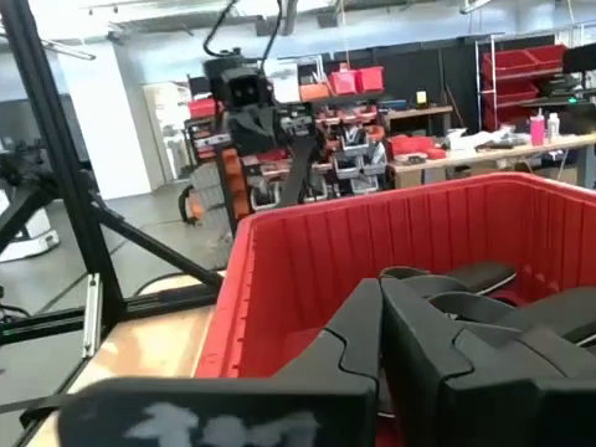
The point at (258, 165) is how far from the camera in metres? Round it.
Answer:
In this image, the depth of the point at (258, 165) is roughly 2.4 m.
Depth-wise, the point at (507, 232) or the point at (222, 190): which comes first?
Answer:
From the camera's viewpoint, the closer of the point at (507, 232) and the point at (222, 190) is the point at (507, 232).
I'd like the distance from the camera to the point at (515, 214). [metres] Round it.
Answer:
The scene depth at the point at (515, 214) is 0.6 m.
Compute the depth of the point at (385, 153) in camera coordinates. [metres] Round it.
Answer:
The point at (385, 153) lies at roughly 2.3 m from the camera.
